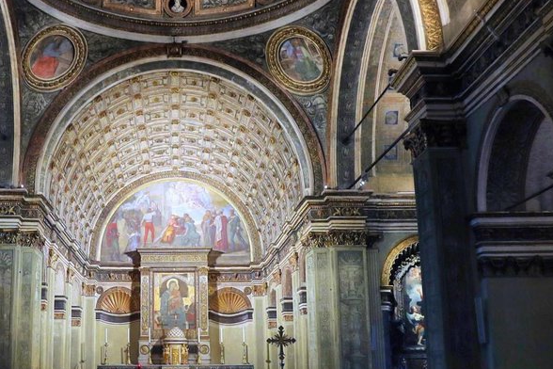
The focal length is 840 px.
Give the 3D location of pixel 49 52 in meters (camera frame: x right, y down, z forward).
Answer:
(-6.23, -3.63, 22.39)

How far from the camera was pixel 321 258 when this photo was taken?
23152mm

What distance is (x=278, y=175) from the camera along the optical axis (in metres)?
28.6

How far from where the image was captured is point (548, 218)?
13194 millimetres

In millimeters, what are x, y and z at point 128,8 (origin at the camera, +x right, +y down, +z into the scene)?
(-4149, -4956, 23106)

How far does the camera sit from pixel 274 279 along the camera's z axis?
33003 millimetres

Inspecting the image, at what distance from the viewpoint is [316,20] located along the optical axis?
22.4 metres

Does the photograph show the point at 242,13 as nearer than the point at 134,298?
Yes

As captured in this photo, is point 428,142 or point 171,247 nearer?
point 428,142

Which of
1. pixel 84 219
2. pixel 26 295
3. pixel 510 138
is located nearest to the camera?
pixel 510 138

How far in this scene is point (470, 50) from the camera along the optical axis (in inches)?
516

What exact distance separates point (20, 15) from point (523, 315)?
14692 mm

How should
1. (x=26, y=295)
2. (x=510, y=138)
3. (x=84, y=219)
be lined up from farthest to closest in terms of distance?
(x=84, y=219), (x=26, y=295), (x=510, y=138)

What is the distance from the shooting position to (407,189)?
79.0 ft

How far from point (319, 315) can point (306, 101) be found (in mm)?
5902

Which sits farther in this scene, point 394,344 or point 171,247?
point 171,247

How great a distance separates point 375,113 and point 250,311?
653 inches

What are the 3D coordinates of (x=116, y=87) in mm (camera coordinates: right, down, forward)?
(-4818, -2931, 24791)

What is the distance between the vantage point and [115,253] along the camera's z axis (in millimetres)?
37383

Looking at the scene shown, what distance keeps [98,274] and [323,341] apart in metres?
16.3

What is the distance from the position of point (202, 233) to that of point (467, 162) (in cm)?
2518

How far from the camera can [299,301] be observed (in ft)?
87.3

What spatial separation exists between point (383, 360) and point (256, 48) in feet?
29.8
